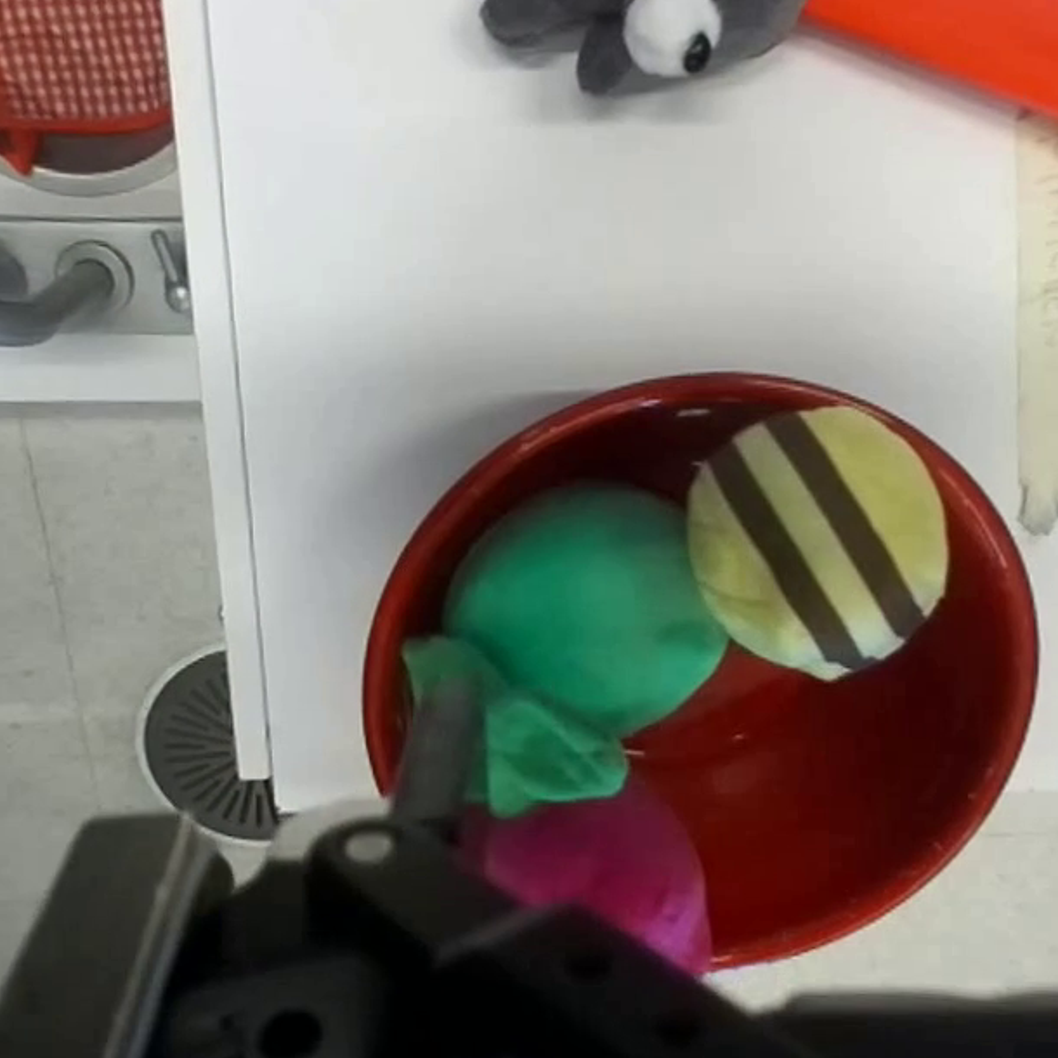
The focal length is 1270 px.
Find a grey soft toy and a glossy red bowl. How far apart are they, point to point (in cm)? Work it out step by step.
Grey soft toy: pixel (642, 14), depth ≈ 25.2 cm
Glossy red bowl: pixel (850, 810), depth ≈ 34.4 cm
Offset across the image ≈ 18.4 cm
Depth offset = 34.4 - 25.2 = 9.2 cm
Total distance = sqrt(offset across the image^2 + depth offset^2) = sqrt(18.4^2 + 9.2^2) = 20.6 cm
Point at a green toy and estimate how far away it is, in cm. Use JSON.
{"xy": [590, 609], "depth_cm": 27.5}
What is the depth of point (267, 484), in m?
0.322
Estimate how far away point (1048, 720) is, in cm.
37.2
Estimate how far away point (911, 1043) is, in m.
0.092
